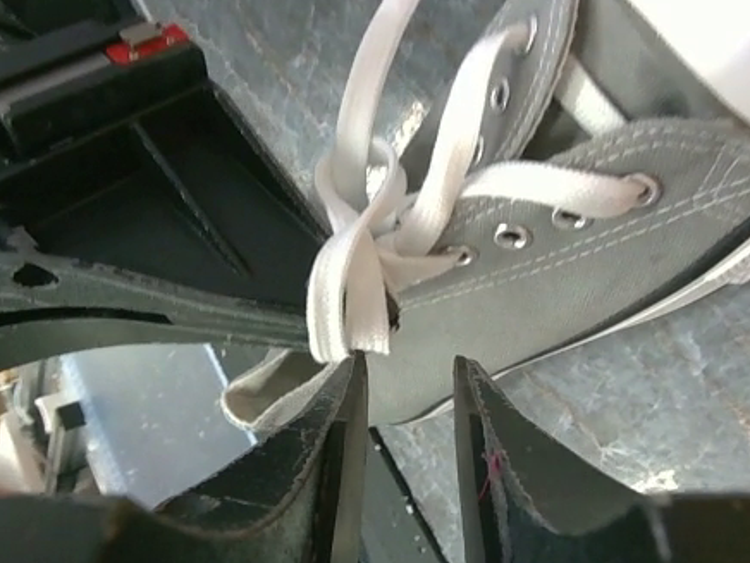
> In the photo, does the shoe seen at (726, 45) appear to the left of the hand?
no
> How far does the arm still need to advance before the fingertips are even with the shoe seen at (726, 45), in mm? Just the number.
32
